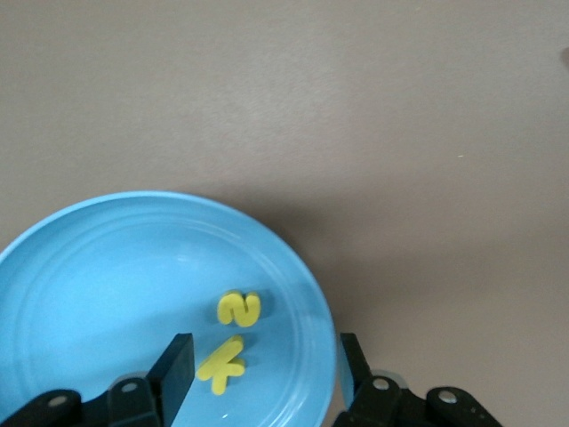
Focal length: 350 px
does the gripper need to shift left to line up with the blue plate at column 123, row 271 Yes
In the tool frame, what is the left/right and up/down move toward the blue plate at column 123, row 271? 8.3 cm left and 2.8 cm up
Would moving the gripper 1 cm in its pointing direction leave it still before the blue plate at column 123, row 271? Yes
